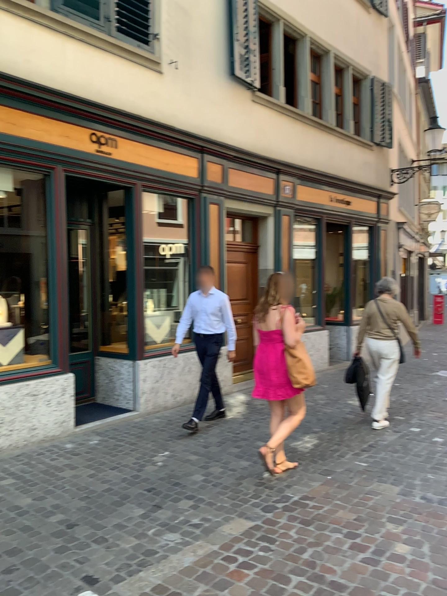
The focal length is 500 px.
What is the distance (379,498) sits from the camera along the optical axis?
143 inches

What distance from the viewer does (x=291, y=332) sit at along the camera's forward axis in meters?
4.04

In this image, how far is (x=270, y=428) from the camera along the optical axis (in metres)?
4.29

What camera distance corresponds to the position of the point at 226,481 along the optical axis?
13.0 ft

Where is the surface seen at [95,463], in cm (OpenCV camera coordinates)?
(-112, 145, 434)

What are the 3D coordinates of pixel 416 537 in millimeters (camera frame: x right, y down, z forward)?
(1178, 1479, 3051)

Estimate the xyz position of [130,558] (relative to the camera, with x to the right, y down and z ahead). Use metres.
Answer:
(-0.54, 1.52, 2.88)

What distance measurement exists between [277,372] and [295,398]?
0.32m

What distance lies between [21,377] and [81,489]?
1.58 m

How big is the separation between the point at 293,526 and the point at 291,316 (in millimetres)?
1562

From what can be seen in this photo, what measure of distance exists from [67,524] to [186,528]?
2.59ft

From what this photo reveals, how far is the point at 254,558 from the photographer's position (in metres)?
2.85

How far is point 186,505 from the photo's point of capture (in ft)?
11.7

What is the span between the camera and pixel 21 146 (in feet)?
15.3

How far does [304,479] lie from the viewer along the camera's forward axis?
4.00m

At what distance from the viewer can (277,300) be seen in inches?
163
